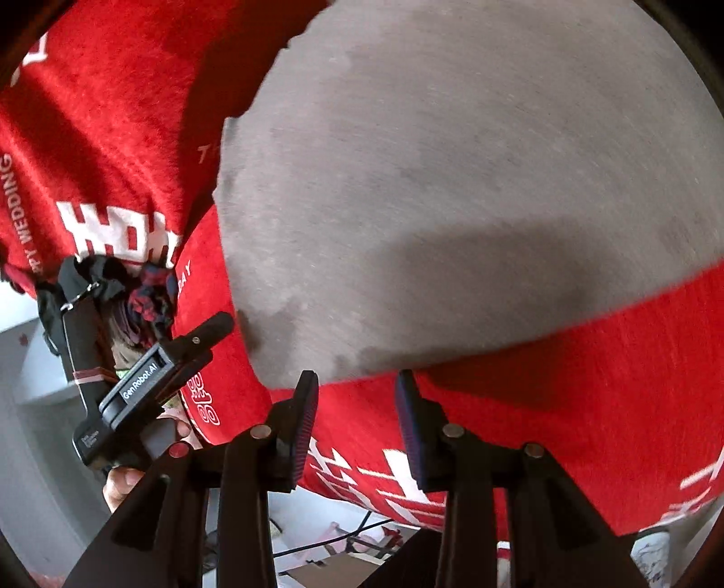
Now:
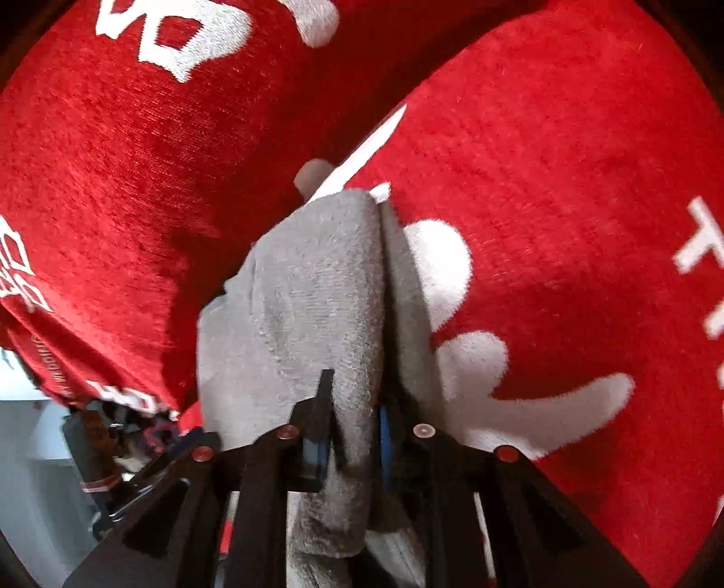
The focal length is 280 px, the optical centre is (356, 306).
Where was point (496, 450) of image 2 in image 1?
on the gripper
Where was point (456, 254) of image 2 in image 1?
out of view
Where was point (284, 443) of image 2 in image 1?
on the gripper
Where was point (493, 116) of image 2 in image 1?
out of view
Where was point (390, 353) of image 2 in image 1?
out of view
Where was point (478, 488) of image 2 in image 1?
on the gripper
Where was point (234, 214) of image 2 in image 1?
out of view
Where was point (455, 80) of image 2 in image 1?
out of view
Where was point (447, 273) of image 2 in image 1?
out of view
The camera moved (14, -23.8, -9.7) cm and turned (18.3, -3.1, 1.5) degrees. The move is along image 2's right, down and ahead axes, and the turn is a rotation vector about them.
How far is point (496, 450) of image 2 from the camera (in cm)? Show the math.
Same point in image 1: it moves with the camera, so can't triangulate
Depth by eye ≈ 6.5 cm
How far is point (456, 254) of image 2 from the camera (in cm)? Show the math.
Same point in image 1: out of view, so can't triangulate
Depth by eye ≈ 11.9 cm
